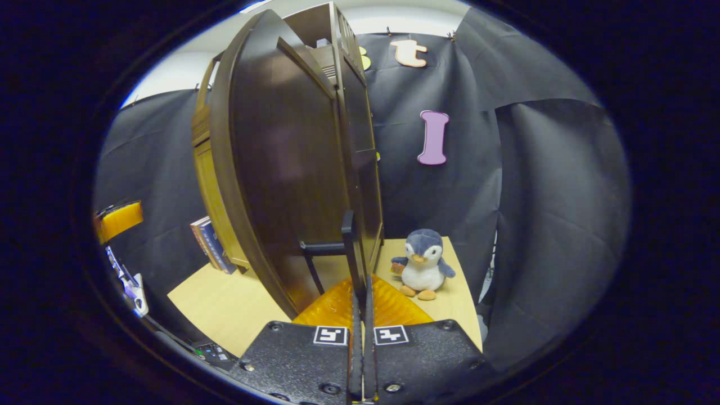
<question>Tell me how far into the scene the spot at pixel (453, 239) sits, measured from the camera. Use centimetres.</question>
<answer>approximately 92.2 cm</answer>
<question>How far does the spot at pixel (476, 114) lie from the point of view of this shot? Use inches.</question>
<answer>approximately 25.7 in</answer>
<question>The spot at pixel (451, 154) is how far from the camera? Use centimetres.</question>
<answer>approximately 77.2 cm</answer>
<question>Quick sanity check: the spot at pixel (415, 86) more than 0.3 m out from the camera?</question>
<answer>yep</answer>
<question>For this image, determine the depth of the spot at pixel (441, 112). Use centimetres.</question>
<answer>approximately 70.0 cm</answer>
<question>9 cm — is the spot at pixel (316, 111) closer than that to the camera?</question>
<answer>nope</answer>
